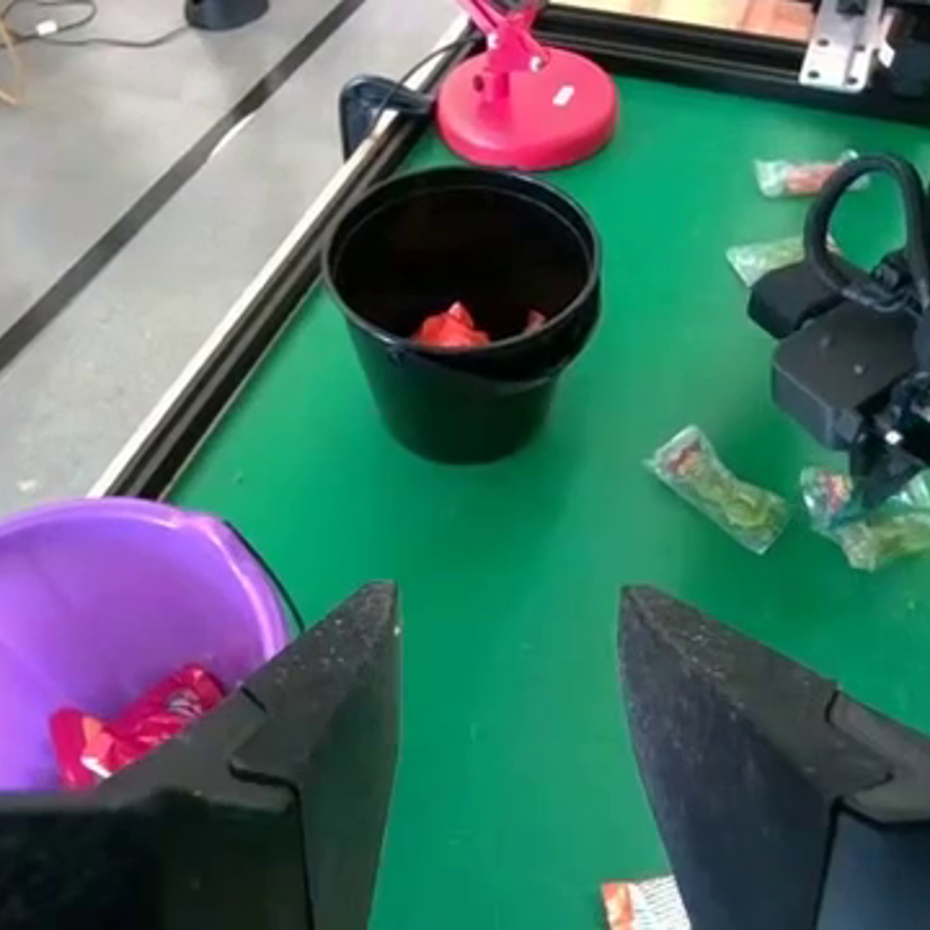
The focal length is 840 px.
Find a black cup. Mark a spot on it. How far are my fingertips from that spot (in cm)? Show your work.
Where the fingertips would meet: at (513, 619), depth ≈ 11.0 cm
Black cup: at (471, 236), depth ≈ 50.7 cm
Ahead = object depth - fingertip depth = 50.7 - 11.0 = 39.7 cm
Right of the fingertips ≈ 1.1 cm
Down from the fingertips ≈ -16.3 cm
Straight-line distance = √(ahead² + right² + down²) = √(39.7² + 1.1² + (-16.3)²) = 42.9 cm
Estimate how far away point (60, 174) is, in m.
2.143
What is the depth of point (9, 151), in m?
2.217
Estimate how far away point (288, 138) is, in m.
2.170
